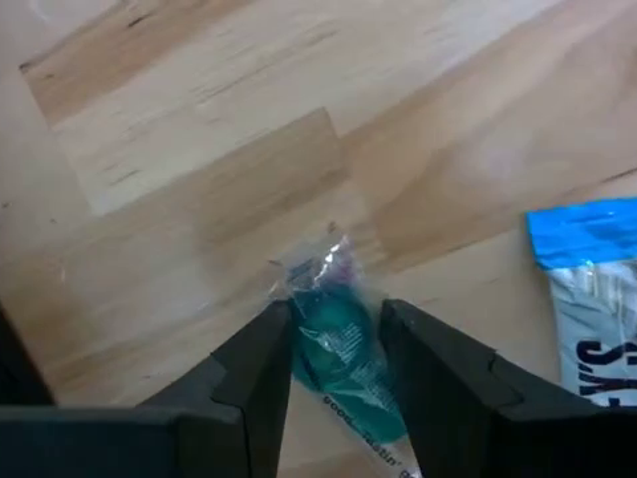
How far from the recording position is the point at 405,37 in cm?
8.8

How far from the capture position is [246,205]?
0.101 metres

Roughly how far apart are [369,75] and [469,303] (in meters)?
0.055

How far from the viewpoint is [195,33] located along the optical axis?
94 millimetres

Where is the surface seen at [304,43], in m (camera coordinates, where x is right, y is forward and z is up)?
(-0.003, 0.091, 0.041)

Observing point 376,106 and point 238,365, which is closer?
point 238,365

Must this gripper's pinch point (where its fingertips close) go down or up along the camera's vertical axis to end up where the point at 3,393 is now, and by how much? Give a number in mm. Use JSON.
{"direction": "down", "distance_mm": 23}

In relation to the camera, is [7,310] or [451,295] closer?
[451,295]

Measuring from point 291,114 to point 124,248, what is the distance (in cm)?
5.5

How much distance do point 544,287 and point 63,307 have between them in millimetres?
123

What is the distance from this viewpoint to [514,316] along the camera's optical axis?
97 mm

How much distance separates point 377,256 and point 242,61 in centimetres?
5.3

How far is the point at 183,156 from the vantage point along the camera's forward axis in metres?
0.101

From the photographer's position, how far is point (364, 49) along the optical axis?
0.089 metres

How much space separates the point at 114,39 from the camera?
0.097 metres

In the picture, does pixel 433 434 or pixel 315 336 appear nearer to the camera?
pixel 433 434

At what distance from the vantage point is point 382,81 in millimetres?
90

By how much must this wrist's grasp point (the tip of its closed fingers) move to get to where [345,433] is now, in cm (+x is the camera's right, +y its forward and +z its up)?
(0.1, 0.2, -3.0)

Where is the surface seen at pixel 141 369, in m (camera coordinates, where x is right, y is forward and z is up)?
(-0.049, 0.117, -0.036)

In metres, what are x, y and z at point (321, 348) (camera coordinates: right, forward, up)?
(0.001, 0.102, -0.026)

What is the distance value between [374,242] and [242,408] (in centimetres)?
5.2

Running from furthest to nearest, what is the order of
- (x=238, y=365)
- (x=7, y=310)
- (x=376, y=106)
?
1. (x=7, y=310)
2. (x=376, y=106)
3. (x=238, y=365)

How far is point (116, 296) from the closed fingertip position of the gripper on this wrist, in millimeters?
61

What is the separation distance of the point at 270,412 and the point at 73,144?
81mm

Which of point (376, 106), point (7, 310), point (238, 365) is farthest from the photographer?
point (7, 310)

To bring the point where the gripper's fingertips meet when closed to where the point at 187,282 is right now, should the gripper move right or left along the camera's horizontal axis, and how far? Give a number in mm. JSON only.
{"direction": "left", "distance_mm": 39}

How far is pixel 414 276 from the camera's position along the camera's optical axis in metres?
0.099
